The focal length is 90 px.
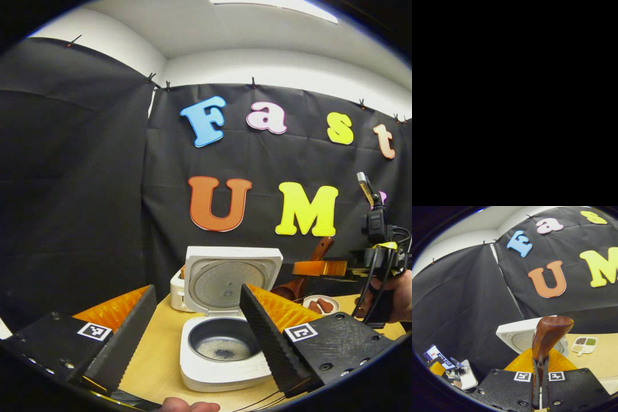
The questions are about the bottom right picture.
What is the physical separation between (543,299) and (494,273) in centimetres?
56.0

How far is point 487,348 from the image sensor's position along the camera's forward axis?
1.010m

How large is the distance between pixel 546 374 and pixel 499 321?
39.04 inches

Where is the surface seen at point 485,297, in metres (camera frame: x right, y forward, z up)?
(-0.339, 0.985, 0.143)

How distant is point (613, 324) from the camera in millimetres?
369

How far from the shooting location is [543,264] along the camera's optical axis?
0.644 m

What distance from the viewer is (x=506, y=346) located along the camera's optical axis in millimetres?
1163

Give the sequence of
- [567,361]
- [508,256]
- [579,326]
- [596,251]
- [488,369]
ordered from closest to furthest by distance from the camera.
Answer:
[567,361]
[596,251]
[579,326]
[508,256]
[488,369]

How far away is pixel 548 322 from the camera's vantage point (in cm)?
7.4

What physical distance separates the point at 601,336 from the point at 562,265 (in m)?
0.670

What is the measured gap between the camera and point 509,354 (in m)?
1.150

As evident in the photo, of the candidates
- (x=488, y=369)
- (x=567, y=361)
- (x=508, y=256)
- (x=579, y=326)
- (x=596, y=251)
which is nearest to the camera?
(x=567, y=361)

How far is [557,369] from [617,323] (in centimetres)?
74.6

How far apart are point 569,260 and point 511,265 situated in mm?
516

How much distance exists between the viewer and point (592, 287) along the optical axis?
44.9cm

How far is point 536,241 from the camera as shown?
0.568 metres

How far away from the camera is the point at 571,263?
0.490 m

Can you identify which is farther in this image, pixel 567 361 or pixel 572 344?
pixel 572 344

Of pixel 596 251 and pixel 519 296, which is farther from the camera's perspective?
pixel 519 296

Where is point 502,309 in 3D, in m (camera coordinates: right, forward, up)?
(-0.128, 0.956, -0.005)

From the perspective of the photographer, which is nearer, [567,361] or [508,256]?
[567,361]

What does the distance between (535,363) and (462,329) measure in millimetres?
1042

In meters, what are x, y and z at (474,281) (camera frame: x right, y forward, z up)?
(-0.490, 0.963, 0.351)
